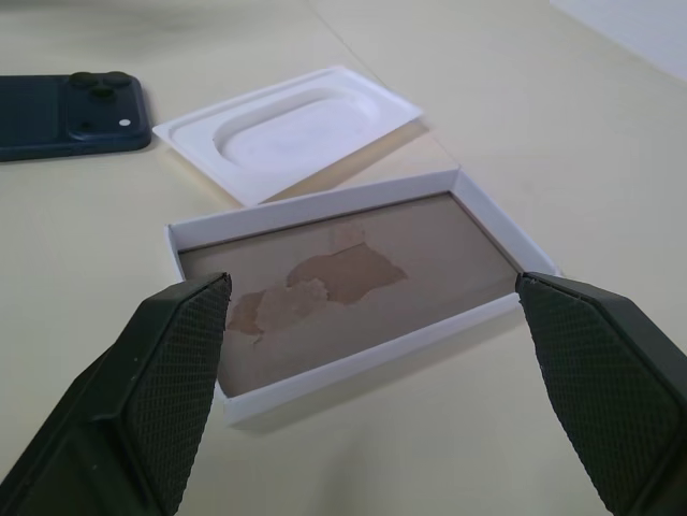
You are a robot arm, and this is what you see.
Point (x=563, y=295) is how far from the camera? 8.3 centimeters
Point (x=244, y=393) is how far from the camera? 15.9 centimeters
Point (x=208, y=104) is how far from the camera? 29.1 centimeters
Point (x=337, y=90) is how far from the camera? 32.2 centimeters
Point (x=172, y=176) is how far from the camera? 23.8 centimeters
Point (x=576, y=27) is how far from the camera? 52.2 centimeters
